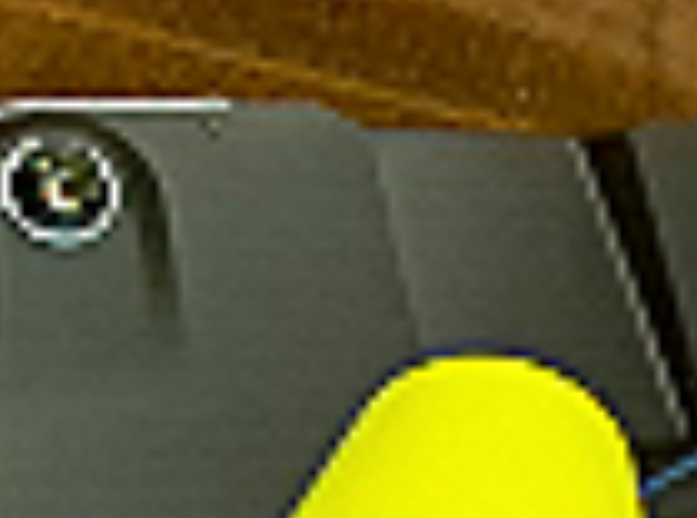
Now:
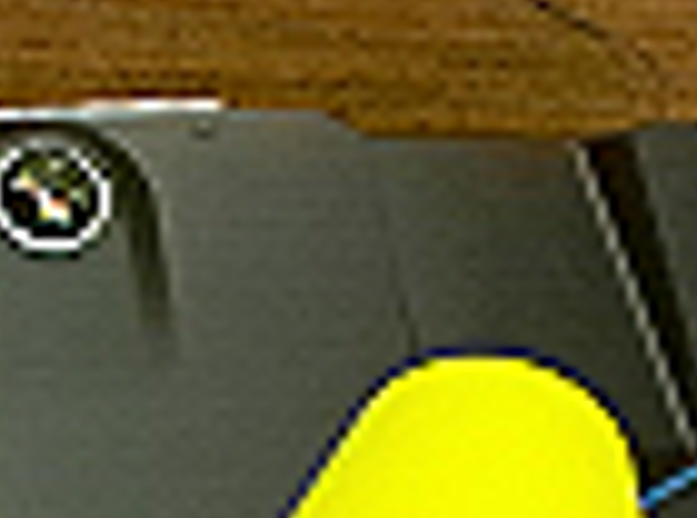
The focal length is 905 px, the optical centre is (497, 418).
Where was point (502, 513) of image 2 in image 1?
on the gripper
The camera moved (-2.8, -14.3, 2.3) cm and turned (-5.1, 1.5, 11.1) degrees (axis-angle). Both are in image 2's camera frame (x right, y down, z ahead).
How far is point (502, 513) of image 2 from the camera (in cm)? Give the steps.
Same point in image 1: it moves with the camera, so can't triangulate
Depth ≈ 13.5 cm
